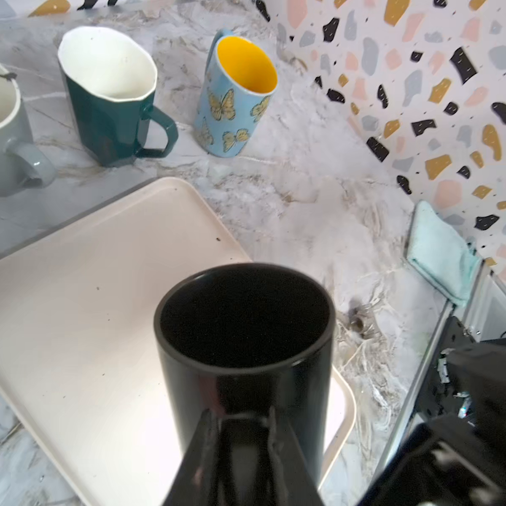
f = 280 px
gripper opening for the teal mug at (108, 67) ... 8.4 centimeters.
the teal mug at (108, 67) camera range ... 29.3 centimeters.
